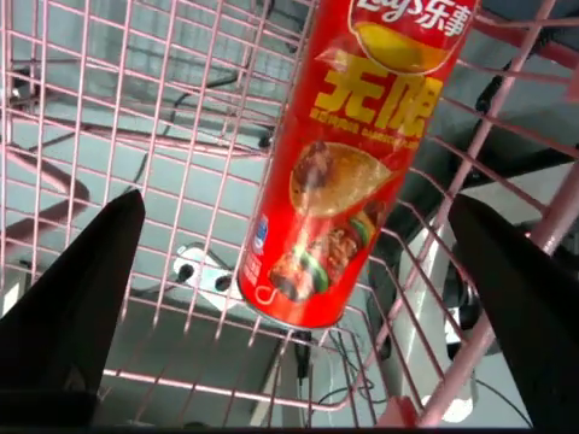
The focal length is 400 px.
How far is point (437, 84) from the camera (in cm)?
16.9
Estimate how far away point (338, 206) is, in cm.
18.8
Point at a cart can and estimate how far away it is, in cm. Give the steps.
Pixel: (349, 181)
Opposite edges: (283, 123), (405, 171)
Size in pixels = sqrt((405 - 283)^2 + (171 - 123)^2) = 131 px
Actual size ≈ 6.2 cm
Depth = focal length * actual size / size in pixels = 400 * 6.2 / 131 = 18.9 cm
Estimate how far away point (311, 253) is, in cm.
19.7
